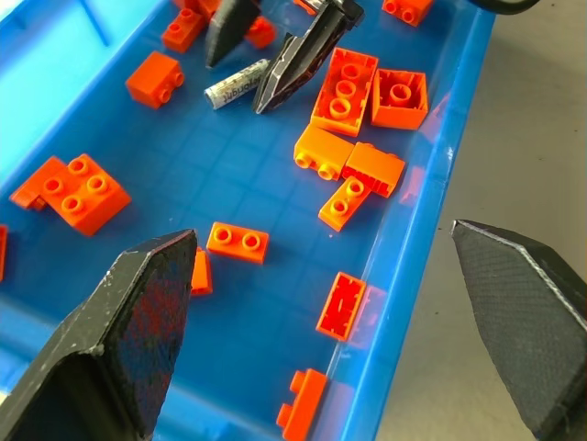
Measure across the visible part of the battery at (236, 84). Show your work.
Physical size: about 4.2 cm
Opposite edges: (209, 100), (265, 69)
Size in the image = sqrt((265 - 209)^2 + (100 - 69)^2) = 64 px
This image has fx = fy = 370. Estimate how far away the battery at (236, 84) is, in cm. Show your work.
Distance = focal length * physical size / size in the image = 370 * 4.2 / 64 = 24.3 cm
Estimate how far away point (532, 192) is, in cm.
22.2
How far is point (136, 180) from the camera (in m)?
0.210
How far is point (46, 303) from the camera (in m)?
0.180
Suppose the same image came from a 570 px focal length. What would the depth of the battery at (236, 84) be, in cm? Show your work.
Distance = focal length * physical size / size in the image = 570 * 4.2 / 64 = 37.4 cm
